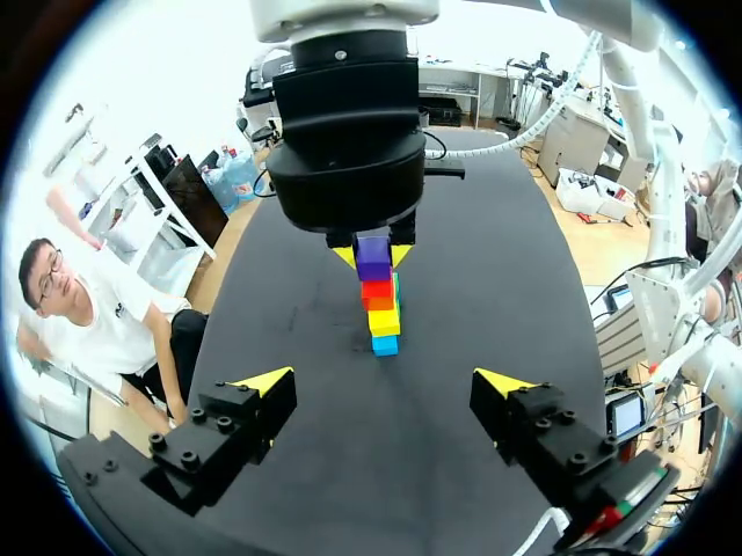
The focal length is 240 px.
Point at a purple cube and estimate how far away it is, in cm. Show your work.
Position in the image: (372, 255)
Opposite edges: (373, 236), (373, 280)
Span in pixels = 280 - 236 = 44 px
Actual span: about 4.2 cm
Depth = focal length * actual span / span in pixels = 240 * 4.2 / 44 = 22.9 cm
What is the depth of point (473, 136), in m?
0.616
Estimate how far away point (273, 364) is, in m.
0.320
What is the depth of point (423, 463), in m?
0.235
